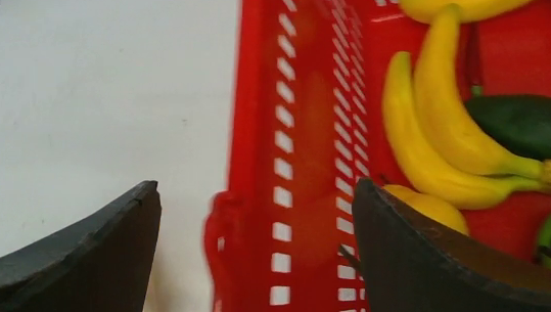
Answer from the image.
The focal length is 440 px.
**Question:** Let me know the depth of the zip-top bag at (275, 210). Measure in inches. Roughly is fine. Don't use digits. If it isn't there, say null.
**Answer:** null

